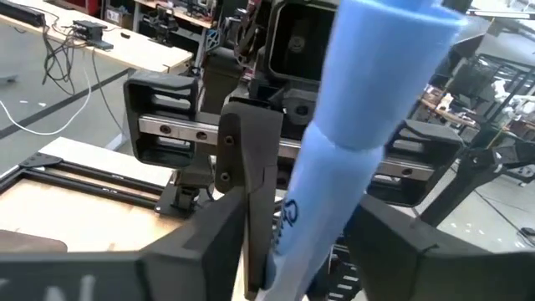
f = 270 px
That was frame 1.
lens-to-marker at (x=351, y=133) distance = 5.6 cm.
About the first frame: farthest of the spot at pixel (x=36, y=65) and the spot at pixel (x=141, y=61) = The spot at pixel (x=36, y=65).
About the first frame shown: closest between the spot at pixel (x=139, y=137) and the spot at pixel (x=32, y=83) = The spot at pixel (x=139, y=137).
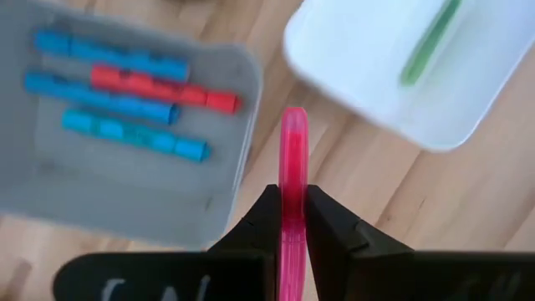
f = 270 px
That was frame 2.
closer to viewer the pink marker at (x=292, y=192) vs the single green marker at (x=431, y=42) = The pink marker.
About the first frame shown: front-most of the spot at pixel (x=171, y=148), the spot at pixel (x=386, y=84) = The spot at pixel (x=386, y=84).
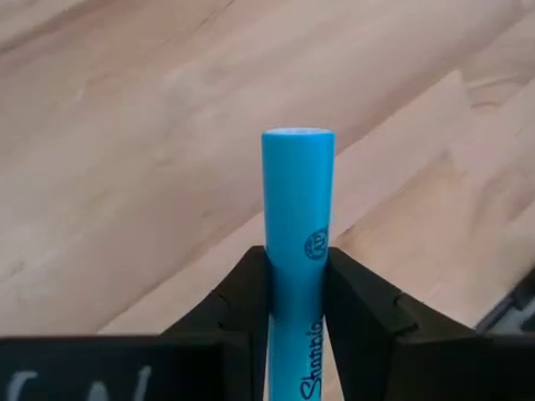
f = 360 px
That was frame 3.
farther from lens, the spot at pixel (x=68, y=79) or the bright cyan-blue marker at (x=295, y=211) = The spot at pixel (x=68, y=79).
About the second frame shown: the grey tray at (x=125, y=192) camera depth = 23.6 cm.
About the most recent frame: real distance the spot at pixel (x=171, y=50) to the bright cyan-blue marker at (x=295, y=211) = 14.4 cm.
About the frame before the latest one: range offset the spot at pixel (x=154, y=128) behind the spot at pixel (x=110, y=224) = 6.1 cm.
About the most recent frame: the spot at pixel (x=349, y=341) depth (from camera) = 7.8 cm.
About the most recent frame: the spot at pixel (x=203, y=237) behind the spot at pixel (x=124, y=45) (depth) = 2.9 cm.
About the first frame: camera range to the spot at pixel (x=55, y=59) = 168.2 cm.
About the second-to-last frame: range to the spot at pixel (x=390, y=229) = 27.5 cm.
